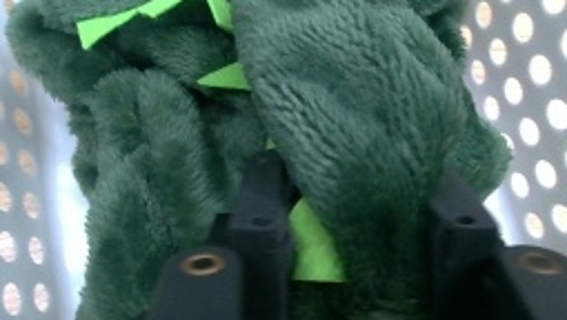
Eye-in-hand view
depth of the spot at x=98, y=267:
94 mm
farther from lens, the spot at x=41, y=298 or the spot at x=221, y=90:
The spot at x=41, y=298
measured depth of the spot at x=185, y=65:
103 mm
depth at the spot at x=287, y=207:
86 mm
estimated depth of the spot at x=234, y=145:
105 mm
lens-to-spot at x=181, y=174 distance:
106 mm
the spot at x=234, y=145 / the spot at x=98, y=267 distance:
37 mm
